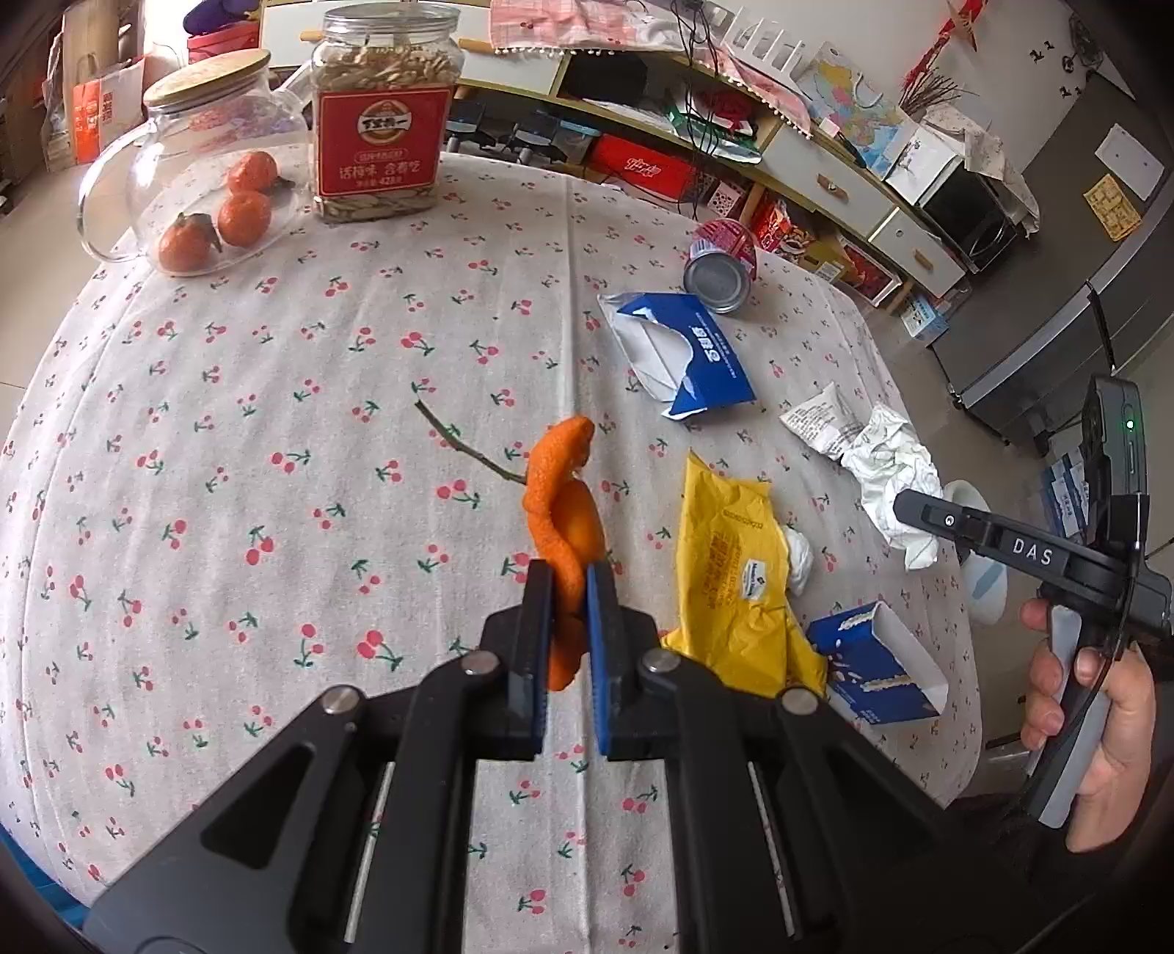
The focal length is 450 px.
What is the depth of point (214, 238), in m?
0.19
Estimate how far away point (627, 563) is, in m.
0.21
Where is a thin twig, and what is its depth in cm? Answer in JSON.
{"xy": [454, 442], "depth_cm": 20.6}
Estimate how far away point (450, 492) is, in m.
0.19
